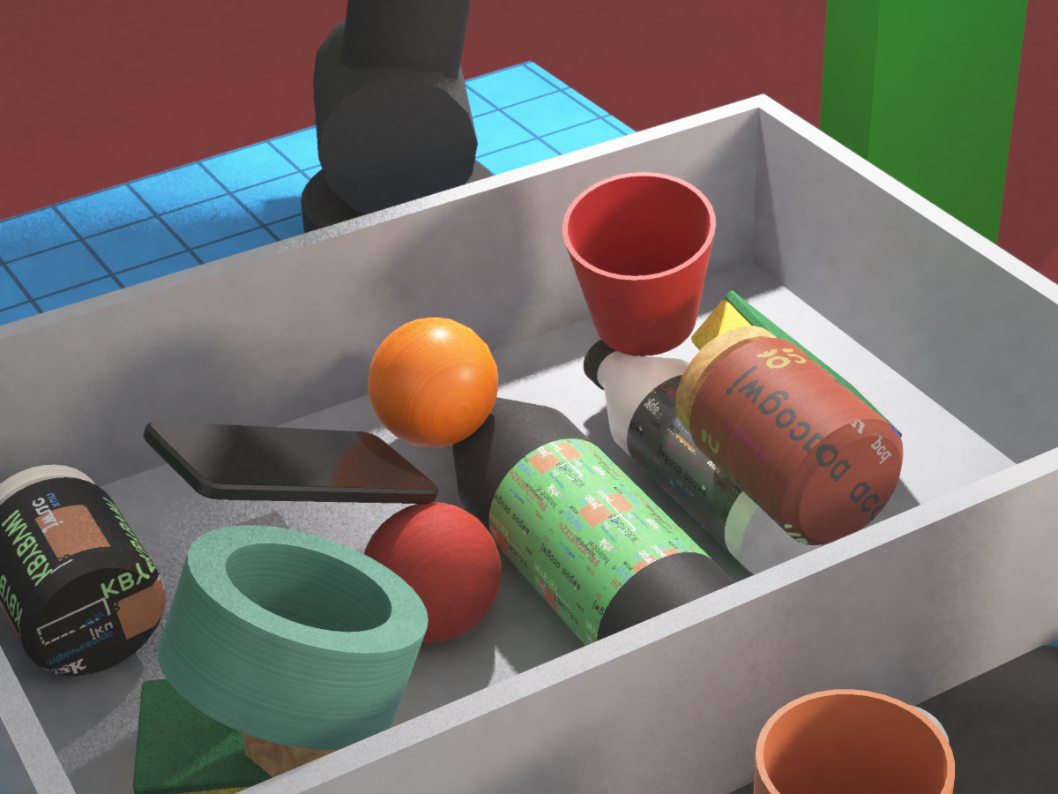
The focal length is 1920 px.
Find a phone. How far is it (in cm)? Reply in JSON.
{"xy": [287, 464], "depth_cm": 95.1}
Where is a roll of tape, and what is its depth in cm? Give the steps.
Location: (281, 656)
Opposite edges: (174, 599), (408, 677)
Span in the image = sqrt((408 - 174)^2 + (677 - 599)^2) = 247 px
True span: about 10.6 cm
Distance from the camera = focal length * true span / span in the image = 1920 * 10.6 / 247 = 82.4 cm
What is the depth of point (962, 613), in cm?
94.0
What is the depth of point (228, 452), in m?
0.940
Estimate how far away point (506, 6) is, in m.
3.246
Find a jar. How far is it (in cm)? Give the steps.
Location: (73, 573)
Opposite edges: (18, 473), (119, 662)
Span in the image = sqrt((119 - 18)^2 + (662 - 473)^2) = 214 px
True span: about 11.5 cm
Distance from the camera = focal length * true span / span in the image = 1920 * 11.5 / 214 = 103.2 cm
